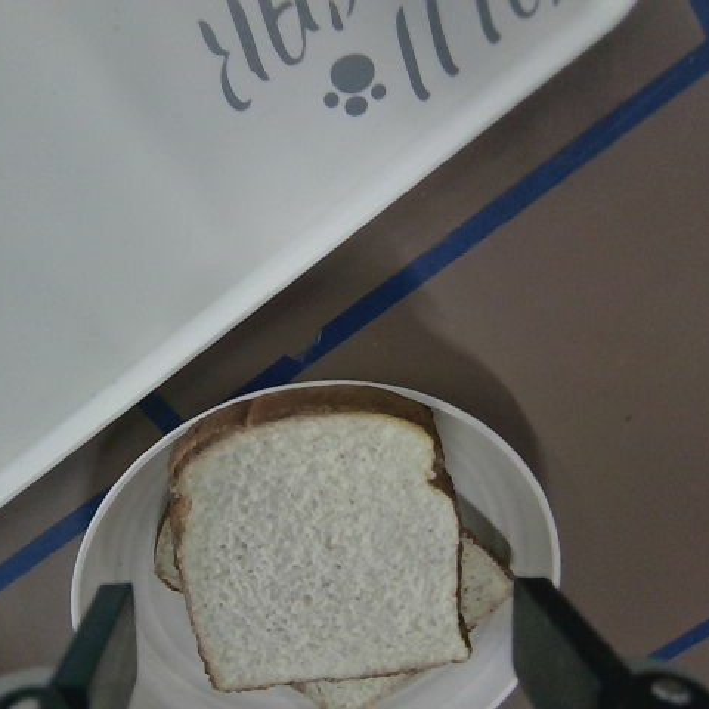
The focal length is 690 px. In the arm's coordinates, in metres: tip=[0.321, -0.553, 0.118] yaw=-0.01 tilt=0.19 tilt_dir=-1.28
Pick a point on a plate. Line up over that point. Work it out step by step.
Plate: pixel (499, 494)
Spot straight below the gripper: (291, 459)
Gap right in the picture ≈ 0.088 m
Gap up in the picture ≈ -0.036 m
Picture right, in the arm's axes = (cos(yaw), sin(yaw)) = (cos(-0.01), sin(-0.01)) = (1.000, -0.010)
Picture up, in the arm's axes = (-sin(yaw), cos(yaw)) = (0.010, 1.000)
Move = gap right · picture right + gap up · picture up = 0.088 · (1.000, -0.010) + (-0.036) · (0.010, 1.000) = (0.088, -0.037) m
Goal = tip + move = (0.321, -0.553) + (0.088, -0.037) = (0.409, -0.590) m
Length of the move = √(0.088² + (-0.037)²) = 0.095 m
Lined up before the move (within 0.02 m)? 0.095 ≥ 0.02, so no
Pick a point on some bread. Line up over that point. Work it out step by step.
Bread: pixel (316, 520)
Spot straight below the gripper: (291, 459)
Gap right in the picture ≈ 0.008 m
Gap up in the picture ≈ -0.025 m
Picture right, in the arm's axes = (cos(yaw), sin(yaw)) = (cos(-0.01), sin(-0.01)) = (1.000, -0.010)
Picture up, in the arm's axes = (-sin(yaw), cos(yaw)) = (0.010, 1.000)
Move = gap right · picture right + gap up · picture up = 0.008 · (1.000, -0.010) + (-0.025) · (0.010, 1.000) = (0.008, -0.025) m
Goal = tip + move = (0.321, -0.553) + (0.008, -0.025) = (0.329, -0.578) m
Length of the move = √(0.008² + (-0.025)²) = 0.026 m
Lined up before the move (within 0.02 m)? 0.026 ≥ 0.02, so no
